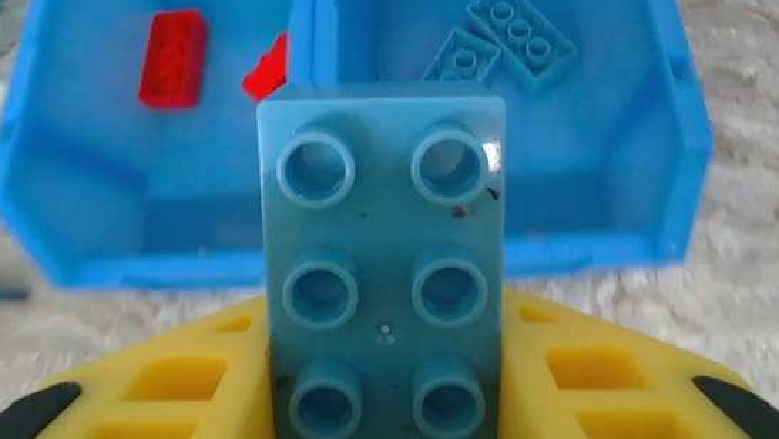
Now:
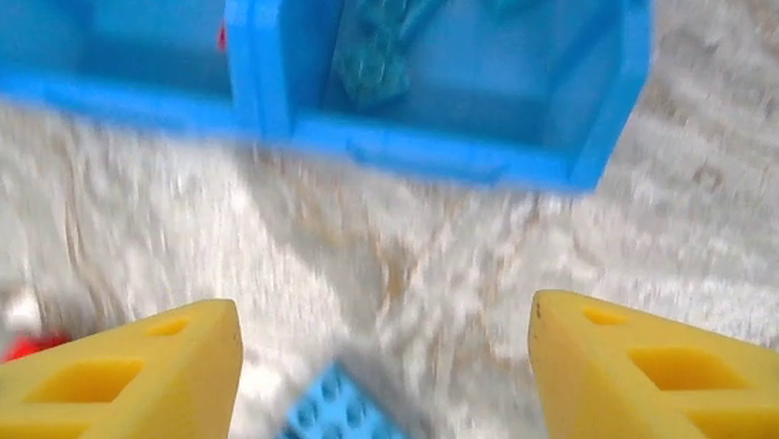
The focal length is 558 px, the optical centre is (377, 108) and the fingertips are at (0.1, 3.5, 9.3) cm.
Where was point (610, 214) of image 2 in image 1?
[699, 274]
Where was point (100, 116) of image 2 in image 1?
[177, 287]
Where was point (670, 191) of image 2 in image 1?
[754, 236]
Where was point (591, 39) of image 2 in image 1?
[640, 110]
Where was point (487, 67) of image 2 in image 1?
[538, 150]
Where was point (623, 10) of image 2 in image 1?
[669, 85]
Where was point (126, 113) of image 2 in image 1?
[201, 277]
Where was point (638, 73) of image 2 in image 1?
[704, 145]
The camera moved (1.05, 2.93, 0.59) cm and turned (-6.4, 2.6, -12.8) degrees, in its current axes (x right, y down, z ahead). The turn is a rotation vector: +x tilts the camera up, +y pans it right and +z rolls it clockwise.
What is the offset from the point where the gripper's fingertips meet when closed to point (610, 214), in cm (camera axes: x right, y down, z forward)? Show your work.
Match in image 1: (699, 274)
Lens distortion: small
With the camera's turn undone = (699, 274) rotated by (6.4, -2.6, 12.8) degrees = (621, 266)
Parallax in y = 266 - 214 = 52 px
Pixels from centre = 266 - 108 = 158 px
Depth = (focal length * move down - pixels from centre * move ahead) / parallax = (558 * 2.93 - 158 * 0.59) / 52 = (1634.94 - 93.22) / 52 = 1541.72 / 52 = 29.6 cm
Right of the camera = (x - centre x) * depth / focal length = (610 - 377) * 29.6 / 558 = 12.4 cm
Down from the camera = (y - centre y) * depth / focal length = (214 - 108) * 29.6 / 558 = 5.6 cm
From the fingertips = (right, down, depth) - fingertips = (12.4, 5.6, 29.6) - (0.1, 3.5, 9.3) = (12.3, 2.1, 20.3) cm
If I closed now, would that point be between the fingertips? no
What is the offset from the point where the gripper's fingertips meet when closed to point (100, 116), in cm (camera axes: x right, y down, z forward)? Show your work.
Match in image 1: (177, 287)
Lens distortion: small
With the camera's turn undone = (177, 287) rotated by (6.4, -2.6, 12.8) degrees = (126, 173)
Parallax in y = 173 - 116 = 57 px
Pixels from centre = 173 - 108 = 65 px
Depth = (focal length * move down - pixels from centre * move ahead) / parallax = (558 * 2.93 - 65 * 0.59) / 57 = (1634.94 - 38.35) / 57 = 1596.59 / 57 = 28.0 cm
Right of the camera ~ -14.1 cm
Down from the camera ~ 0.4 cm
From the fingertips = (right, down, depth) - fingertips = (-14.1, 0.4, 28.0) - (0.1, 3.5, 9.3) = (-14.2, -3.1, 18.7) cm
If I closed now, would that point be between the fingertips? no
